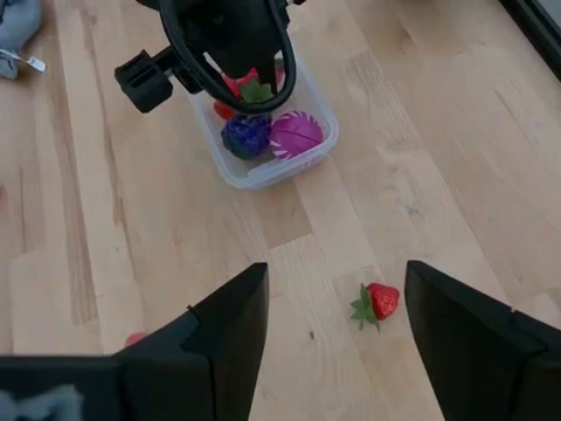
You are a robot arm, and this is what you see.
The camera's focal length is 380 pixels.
Would a line sliding down from the top of the photo reach the magenta ball at pixel [296, 135] before the red strawberry at pixel [376, 304]? Format: JSON
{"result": "yes"}
If you pan a magnifier downward starting at the photo's top edge, which of the magenta ball at pixel [296, 135] or the red strawberry at pixel [376, 304] does it pass over first? Format: JSON
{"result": "the magenta ball"}
